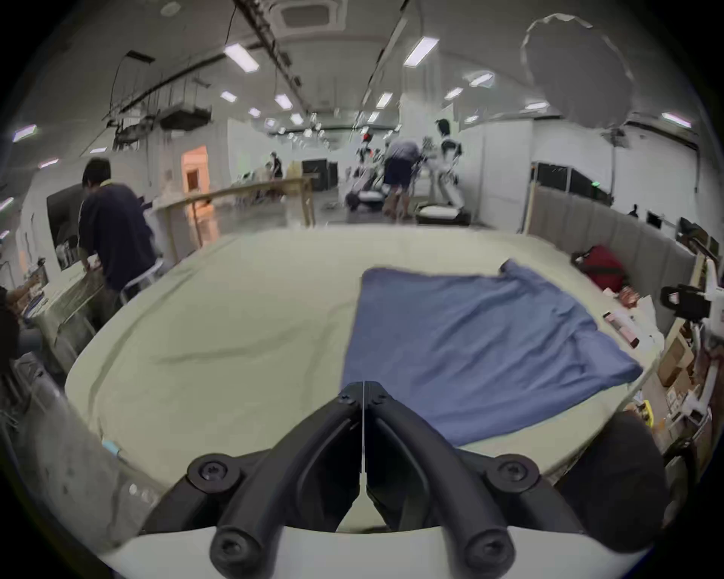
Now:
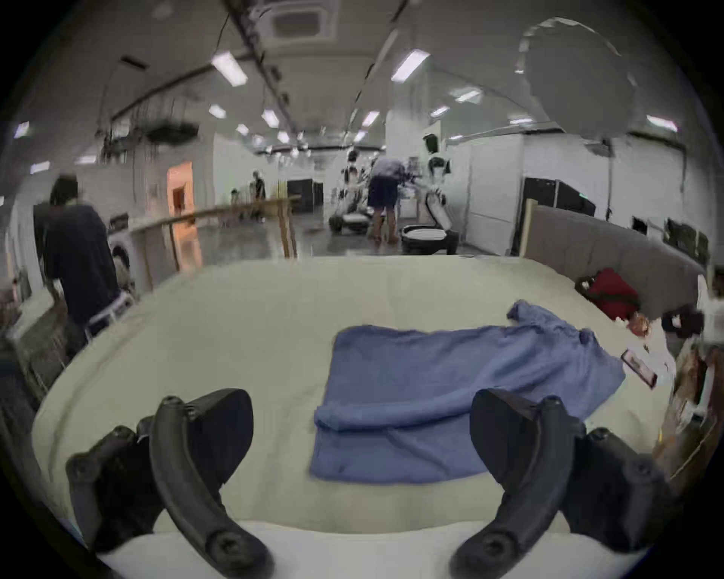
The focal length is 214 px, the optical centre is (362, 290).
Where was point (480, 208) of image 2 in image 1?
[492, 189]
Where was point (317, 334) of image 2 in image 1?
[346, 275]
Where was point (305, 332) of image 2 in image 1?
[336, 274]
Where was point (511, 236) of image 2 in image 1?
[522, 217]
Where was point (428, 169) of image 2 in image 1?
[441, 151]
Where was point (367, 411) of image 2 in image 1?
[387, 316]
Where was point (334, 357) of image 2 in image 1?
[362, 287]
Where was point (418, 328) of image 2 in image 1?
[425, 271]
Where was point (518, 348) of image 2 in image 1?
[502, 290]
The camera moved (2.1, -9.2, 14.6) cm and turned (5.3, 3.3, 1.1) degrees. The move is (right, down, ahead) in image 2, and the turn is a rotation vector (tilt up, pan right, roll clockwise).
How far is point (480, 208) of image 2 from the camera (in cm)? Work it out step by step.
Same point in image 1: (492, 189)
Lens distortion: too large to triangulate
Depth by eye ≈ 275.1 cm
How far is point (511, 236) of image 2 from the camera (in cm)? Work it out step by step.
Same point in image 1: (522, 217)
Lens distortion: too large to triangulate
Depth by eye ≈ 229.8 cm
